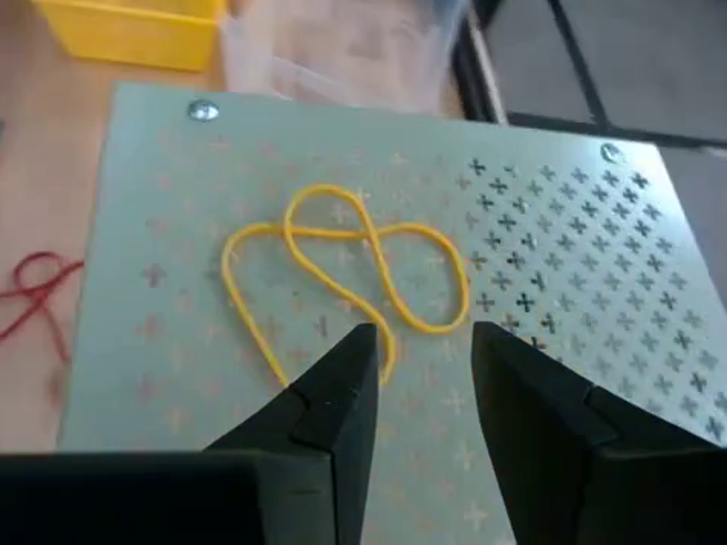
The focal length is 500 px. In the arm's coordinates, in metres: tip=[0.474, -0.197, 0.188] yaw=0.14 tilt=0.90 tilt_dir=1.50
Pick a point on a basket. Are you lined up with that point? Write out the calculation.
Basket: at (143, 29)
Spot straight below the gripper: (387, 400)
Gap right in the picture: about -0.137 m
Gap up in the picture: about 0.249 m
Picture right, in the arm's axes = (cos(yaw), sin(yaw)) = (cos(0.14), sin(0.14)) = (0.990, 0.140)
Picture up, in the arm's axes = (-sin(yaw), cos(yaw)) = (-0.140, 0.990)
Move = gap right * picture right + gap up * picture up = -0.137 * (0.990, 0.140) + 0.249 * (-0.140, 0.990) = (-0.170, 0.227) m
New position = tip + move = (0.474, -0.197) + (-0.170, 0.227) = (0.304, 0.030) m
Length of the move = sqrt((-0.170)^2 + 0.227^2) = 0.284 m
Lined up (within 0.02 m)? 0.284 >= 0.02, so no
